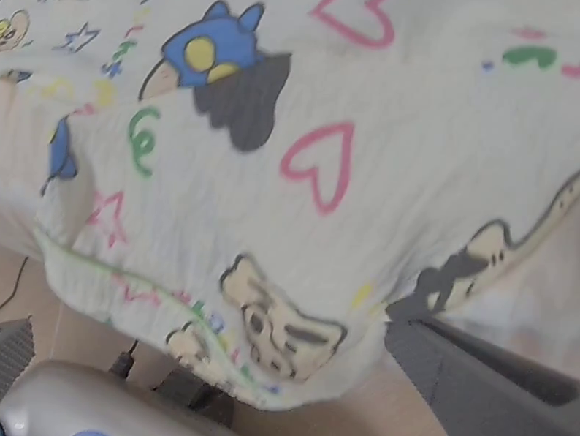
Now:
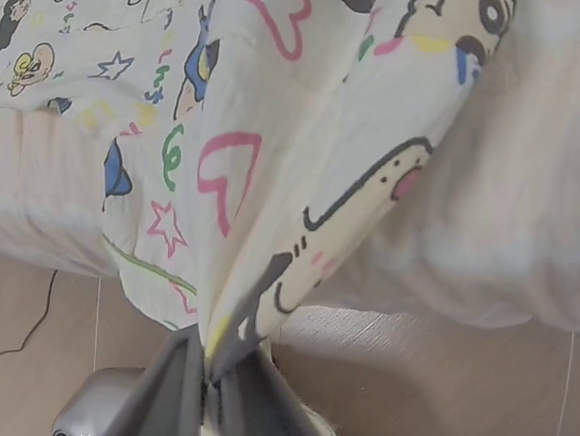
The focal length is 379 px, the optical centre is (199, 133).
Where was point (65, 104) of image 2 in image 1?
[24, 75]
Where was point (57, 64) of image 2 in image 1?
[29, 33]
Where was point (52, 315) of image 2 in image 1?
[18, 298]
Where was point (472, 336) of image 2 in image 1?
hidden
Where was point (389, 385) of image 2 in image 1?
[344, 427]
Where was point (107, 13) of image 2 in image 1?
out of view
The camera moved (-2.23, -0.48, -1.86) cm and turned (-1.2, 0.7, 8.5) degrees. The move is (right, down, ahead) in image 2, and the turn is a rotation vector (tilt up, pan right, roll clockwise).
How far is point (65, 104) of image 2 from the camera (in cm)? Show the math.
Match in image 1: (24, 75)
Lens distortion: too large to triangulate
Estimated depth ≈ 19.8 cm
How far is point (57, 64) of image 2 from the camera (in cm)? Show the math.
Match in image 1: (29, 33)
Lens distortion: too large to triangulate
Estimated depth ≈ 22.2 cm
